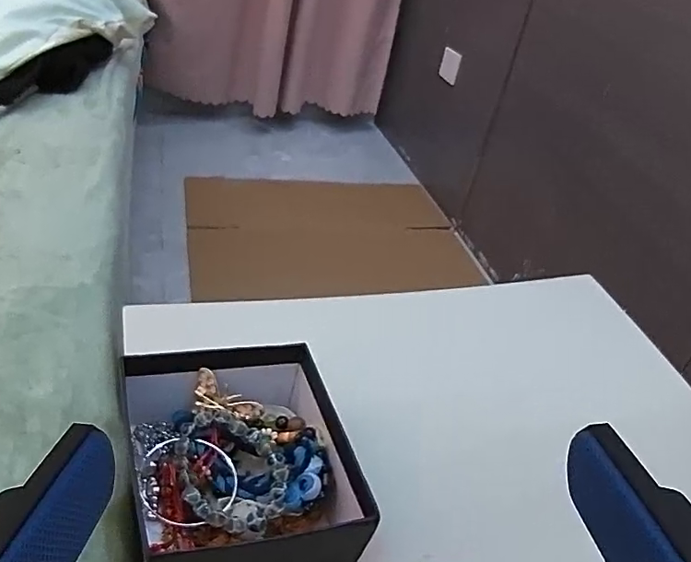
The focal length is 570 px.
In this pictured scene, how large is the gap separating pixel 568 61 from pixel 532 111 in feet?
0.491

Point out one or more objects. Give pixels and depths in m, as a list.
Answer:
- table [499,409]: 0.379 m

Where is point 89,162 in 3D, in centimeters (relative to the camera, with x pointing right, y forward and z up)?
(-27.2, 55.2, 12.5)

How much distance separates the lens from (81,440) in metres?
0.098

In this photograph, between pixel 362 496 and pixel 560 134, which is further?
pixel 560 134

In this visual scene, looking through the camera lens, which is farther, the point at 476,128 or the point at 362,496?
the point at 476,128

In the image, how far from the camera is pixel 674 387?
0.422m

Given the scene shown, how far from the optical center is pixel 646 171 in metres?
0.845

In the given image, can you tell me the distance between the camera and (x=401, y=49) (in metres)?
1.716

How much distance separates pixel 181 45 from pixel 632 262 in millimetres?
1321

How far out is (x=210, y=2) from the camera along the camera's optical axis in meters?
1.438

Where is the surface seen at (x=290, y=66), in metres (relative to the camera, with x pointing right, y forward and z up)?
(-0.167, 1.644, 0.654)

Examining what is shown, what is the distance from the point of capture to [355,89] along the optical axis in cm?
176.3

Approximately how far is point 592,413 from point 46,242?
1.490ft

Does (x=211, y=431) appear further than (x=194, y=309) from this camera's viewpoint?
No

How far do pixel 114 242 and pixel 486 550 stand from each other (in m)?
0.386

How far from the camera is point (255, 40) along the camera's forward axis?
1.566 m

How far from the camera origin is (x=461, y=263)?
133.8cm
